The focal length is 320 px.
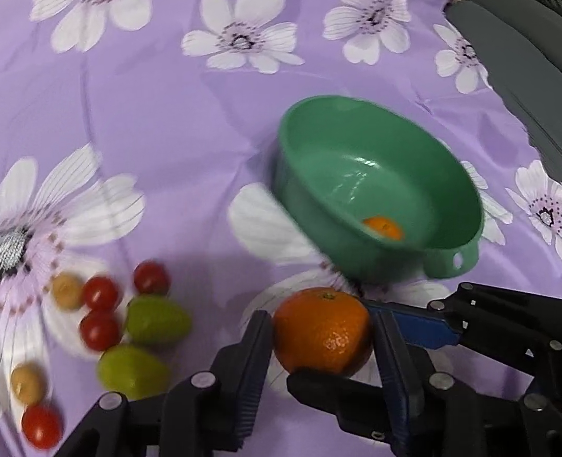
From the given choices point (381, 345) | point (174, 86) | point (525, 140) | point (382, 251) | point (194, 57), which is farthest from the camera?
point (525, 140)

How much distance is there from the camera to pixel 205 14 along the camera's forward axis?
475 millimetres

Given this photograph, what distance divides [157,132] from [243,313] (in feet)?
0.714

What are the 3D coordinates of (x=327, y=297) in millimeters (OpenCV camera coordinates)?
(18, 27, 122)

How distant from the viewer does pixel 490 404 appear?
61 millimetres

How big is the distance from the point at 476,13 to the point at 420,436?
1056 millimetres

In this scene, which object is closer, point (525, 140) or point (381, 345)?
point (381, 345)

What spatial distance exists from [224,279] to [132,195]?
9.8cm

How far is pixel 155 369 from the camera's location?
6.36 inches

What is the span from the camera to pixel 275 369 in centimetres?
20.5

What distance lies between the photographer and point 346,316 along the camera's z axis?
11.3cm

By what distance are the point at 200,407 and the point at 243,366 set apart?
0.019 m

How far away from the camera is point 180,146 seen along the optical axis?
1.009ft

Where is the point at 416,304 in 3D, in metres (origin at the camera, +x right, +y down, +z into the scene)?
(0.122, 0.069, 0.264)

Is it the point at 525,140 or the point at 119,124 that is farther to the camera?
the point at 525,140

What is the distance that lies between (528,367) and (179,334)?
0.196 metres

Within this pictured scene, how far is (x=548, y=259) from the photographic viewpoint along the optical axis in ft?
1.367

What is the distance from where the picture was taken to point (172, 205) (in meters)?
0.244

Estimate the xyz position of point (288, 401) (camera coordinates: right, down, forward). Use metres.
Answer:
(0.002, 0.114, 0.191)

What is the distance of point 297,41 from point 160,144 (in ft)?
1.476

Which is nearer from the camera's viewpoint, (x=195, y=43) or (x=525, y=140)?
(x=195, y=43)

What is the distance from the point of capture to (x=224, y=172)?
271mm

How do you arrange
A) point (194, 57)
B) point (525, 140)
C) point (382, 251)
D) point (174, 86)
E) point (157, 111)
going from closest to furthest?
point (382, 251) < point (157, 111) < point (174, 86) < point (194, 57) < point (525, 140)
